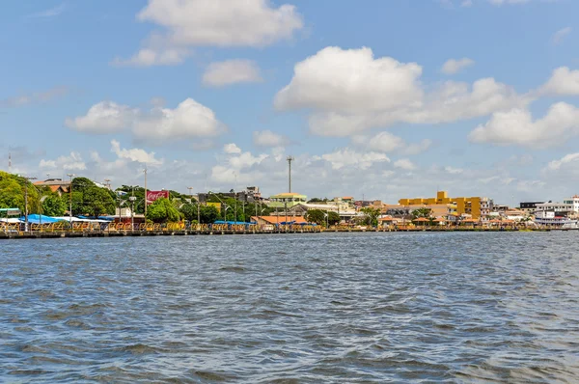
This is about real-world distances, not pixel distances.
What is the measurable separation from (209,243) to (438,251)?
96.7 feet

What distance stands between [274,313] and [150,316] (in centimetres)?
322

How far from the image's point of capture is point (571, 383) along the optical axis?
32.7 feet

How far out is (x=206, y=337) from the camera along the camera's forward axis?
1370cm

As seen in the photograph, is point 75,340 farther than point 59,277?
No

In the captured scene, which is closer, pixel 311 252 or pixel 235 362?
pixel 235 362

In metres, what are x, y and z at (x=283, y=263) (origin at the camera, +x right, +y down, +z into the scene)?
(-0.38, 4.30, 38.97)

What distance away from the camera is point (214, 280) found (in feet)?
88.7

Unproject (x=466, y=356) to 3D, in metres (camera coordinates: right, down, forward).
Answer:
(3.20, 2.97, 11.75)

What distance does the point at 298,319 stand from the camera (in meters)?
16.1

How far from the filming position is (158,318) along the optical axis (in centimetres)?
1623

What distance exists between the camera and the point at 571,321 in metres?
15.6

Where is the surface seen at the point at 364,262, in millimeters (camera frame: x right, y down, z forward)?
(4577, 4341, 39844)

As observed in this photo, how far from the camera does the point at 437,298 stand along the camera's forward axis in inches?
798

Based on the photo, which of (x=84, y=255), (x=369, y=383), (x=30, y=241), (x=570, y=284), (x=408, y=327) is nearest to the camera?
(x=369, y=383)

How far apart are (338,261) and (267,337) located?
2754 cm

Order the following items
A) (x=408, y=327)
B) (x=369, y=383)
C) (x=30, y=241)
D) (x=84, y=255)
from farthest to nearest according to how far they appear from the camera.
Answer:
(x=30, y=241), (x=84, y=255), (x=408, y=327), (x=369, y=383)

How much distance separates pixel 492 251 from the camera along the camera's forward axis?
56438 mm

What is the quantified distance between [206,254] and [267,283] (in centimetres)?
2530

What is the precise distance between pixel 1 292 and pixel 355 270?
17.2 meters

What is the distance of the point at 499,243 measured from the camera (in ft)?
262

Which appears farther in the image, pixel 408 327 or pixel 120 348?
pixel 408 327

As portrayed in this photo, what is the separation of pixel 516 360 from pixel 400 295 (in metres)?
9.77
